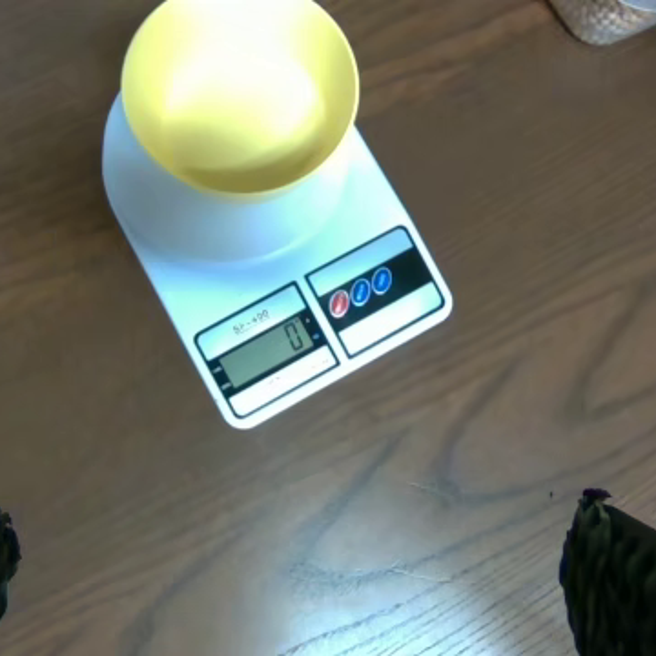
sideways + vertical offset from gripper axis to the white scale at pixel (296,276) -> right 1 mm, then down 52 mm
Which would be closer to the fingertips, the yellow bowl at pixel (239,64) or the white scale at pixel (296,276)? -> the white scale
